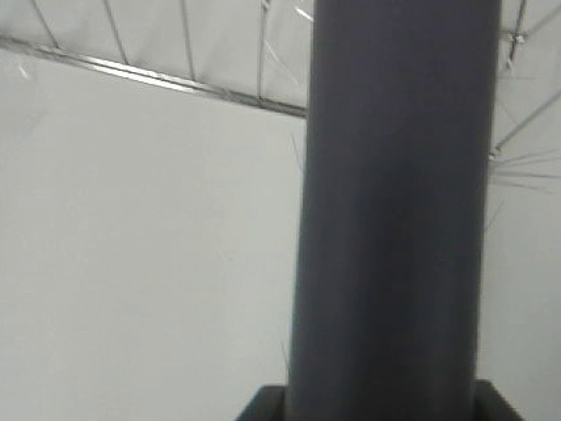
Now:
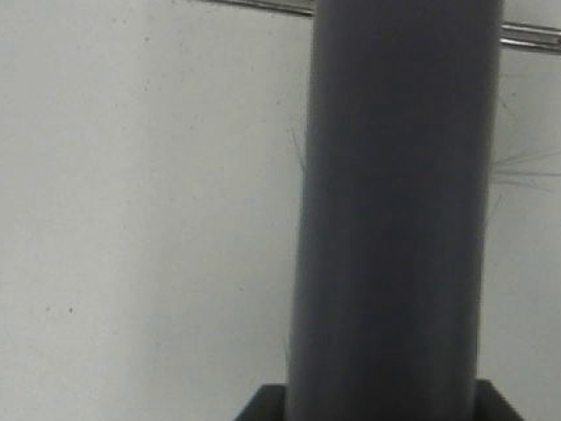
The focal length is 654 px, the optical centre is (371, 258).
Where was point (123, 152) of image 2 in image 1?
[268, 188]
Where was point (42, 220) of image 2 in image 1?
[224, 218]
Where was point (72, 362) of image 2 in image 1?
[231, 292]
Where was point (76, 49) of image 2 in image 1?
[251, 136]
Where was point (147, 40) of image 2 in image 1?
[286, 134]
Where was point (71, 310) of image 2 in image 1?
[233, 265]
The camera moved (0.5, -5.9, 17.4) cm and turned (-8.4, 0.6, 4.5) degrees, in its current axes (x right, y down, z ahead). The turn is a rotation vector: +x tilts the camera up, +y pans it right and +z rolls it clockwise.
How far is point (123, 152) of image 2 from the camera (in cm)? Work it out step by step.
Same point in image 1: (268, 188)
Lens distortion: small
With the camera's turn undone = (268, 188) rotated by (8.4, -0.6, -4.5) degrees = (249, 98)
Parallax in x = 249 - 123 = 126 px
Pixels from centre = 249 - 371 = -122 px
Depth = (focal length * move right - pixels from centre * move ahead) / parallax = (654 * 0.5 - (-122) * 17.4) / 126 = (327 - (-2122.8)) / 126 = 2449.8 / 126 = 19.4 cm
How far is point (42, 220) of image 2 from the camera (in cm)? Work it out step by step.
Same point in image 1: (224, 218)
Lens distortion: small
With the camera's turn undone = (224, 218) rotated by (8.4, -0.6, -4.5) degrees = (207, 132)
Parallax in x = 207 - 42 = 165 px
Pixels from centre = 207 - 371 = -164 px
Depth = (focal length * move right - pixels from centre * move ahead) / parallax = (654 * 0.5 - (-164) * 17.4) / 165 = (327 - (-2853.6)) / 165 = 3180.6 / 165 = 19.3 cm
